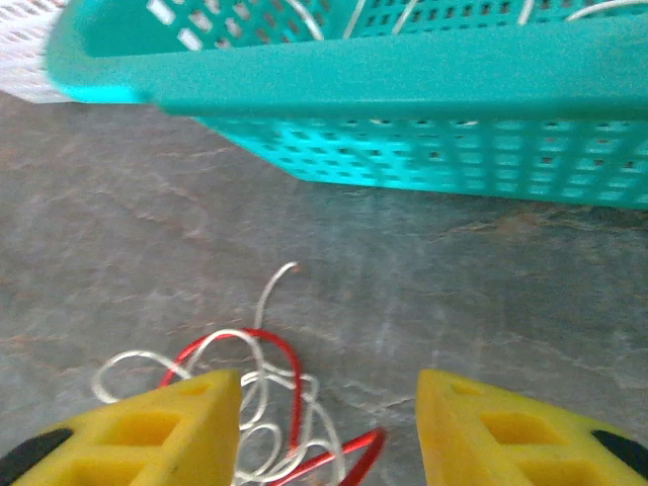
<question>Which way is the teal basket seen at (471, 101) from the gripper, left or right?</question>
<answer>right</answer>
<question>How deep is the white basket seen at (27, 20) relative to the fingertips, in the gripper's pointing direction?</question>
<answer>about 5.4 in</answer>
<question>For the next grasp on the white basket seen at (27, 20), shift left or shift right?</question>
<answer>left</answer>
